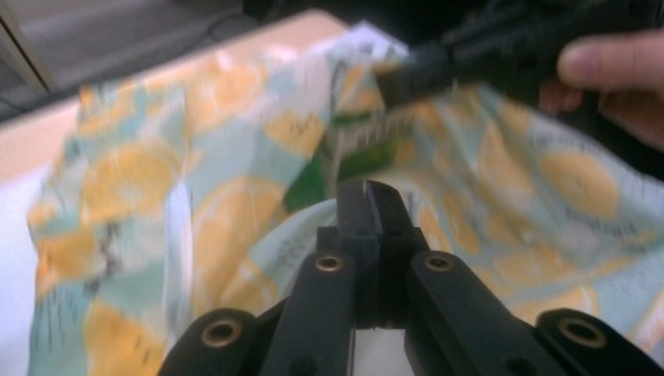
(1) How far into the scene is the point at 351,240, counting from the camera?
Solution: 81 millimeters
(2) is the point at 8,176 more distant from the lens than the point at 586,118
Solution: yes
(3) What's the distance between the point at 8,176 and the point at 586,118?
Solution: 476 millimeters
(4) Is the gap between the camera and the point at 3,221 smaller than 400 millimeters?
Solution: yes
